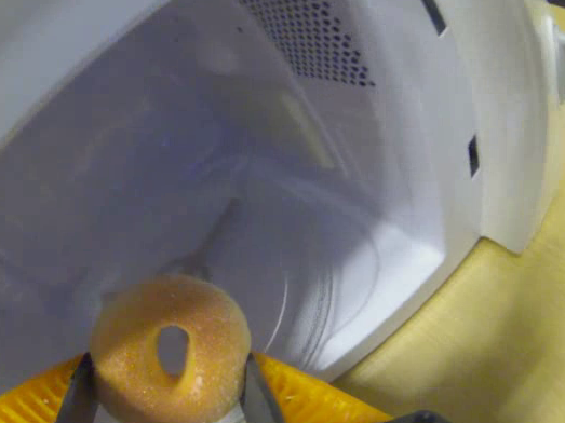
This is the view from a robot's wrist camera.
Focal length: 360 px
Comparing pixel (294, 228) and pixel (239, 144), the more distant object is pixel (239, 144).
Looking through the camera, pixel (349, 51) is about 113 millimetres away.
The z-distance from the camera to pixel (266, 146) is 279 millimetres.
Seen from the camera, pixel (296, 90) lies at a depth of 169 millimetres.
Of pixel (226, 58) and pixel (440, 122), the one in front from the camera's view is pixel (440, 122).
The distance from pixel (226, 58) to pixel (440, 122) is 134 millimetres.
